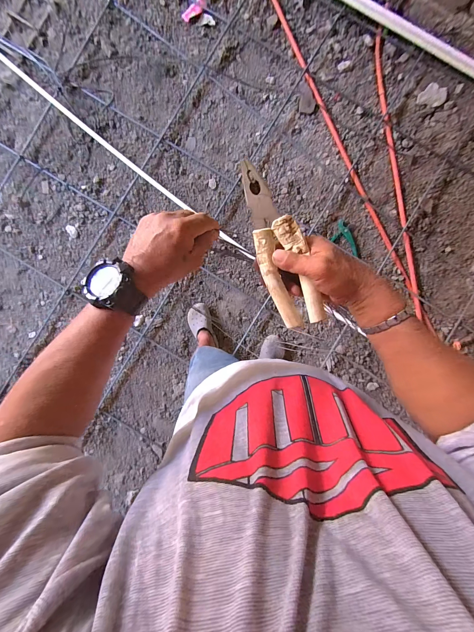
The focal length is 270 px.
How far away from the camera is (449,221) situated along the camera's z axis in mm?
1292

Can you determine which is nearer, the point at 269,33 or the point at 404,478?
the point at 404,478

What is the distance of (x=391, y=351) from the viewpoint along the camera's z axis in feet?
1.046

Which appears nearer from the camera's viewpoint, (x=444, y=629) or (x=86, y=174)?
(x=444, y=629)

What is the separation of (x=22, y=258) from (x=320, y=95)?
153.4cm

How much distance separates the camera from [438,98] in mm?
1259

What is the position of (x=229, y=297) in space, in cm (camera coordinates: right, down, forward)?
(-3.4, -8.7, 128.4)

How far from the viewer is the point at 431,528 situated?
0.549 feet

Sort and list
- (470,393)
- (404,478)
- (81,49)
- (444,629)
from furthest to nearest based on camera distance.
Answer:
(81,49), (470,393), (404,478), (444,629)

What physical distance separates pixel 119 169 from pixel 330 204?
97.8cm

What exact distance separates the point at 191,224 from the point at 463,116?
166.5 cm

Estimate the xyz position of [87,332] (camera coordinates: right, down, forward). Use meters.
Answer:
(-0.152, 0.017, 0.280)

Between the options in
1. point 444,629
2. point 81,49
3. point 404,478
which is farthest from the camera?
point 81,49

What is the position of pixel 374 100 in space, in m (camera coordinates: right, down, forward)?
(0.634, -0.995, 1.264)

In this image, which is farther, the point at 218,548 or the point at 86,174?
the point at 86,174

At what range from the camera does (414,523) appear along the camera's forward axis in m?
0.171

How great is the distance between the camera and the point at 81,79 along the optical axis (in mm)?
1231

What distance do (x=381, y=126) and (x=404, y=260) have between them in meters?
0.628

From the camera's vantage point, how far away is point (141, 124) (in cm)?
125.3

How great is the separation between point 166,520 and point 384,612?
134 millimetres

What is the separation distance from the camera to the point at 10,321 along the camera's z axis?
124.6 centimetres

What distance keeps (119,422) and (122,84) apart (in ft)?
5.053

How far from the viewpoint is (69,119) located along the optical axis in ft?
4.024
